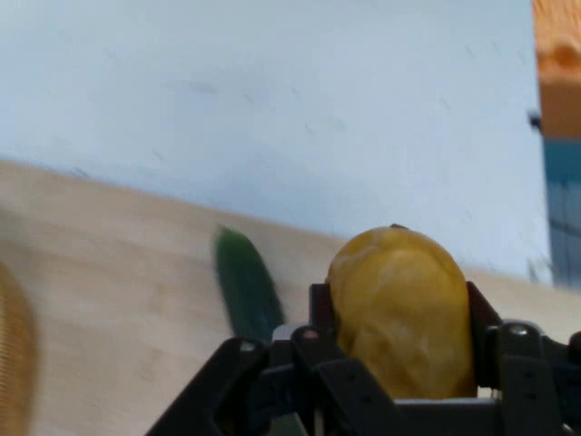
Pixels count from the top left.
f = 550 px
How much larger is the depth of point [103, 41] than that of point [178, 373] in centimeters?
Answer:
16.0 cm.
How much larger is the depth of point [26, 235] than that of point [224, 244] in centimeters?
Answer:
6.6 cm.
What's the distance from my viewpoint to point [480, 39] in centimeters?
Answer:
49.7 cm.
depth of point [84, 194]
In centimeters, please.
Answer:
46.8 cm.
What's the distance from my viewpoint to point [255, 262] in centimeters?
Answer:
39.5 cm.
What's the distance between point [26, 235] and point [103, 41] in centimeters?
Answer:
22.0 cm.
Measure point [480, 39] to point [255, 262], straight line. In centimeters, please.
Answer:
29.2 cm.
